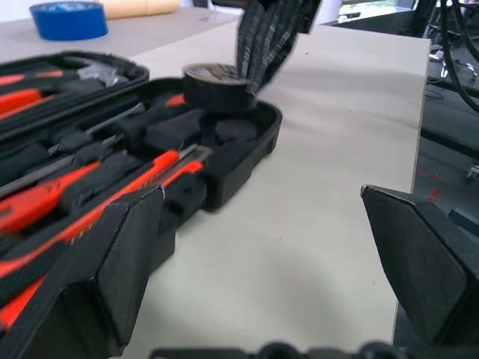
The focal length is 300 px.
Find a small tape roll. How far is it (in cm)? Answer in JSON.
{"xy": [213, 87], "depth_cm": 16.9}
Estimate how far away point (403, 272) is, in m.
0.08
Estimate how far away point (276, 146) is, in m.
0.24
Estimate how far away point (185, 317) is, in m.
0.12
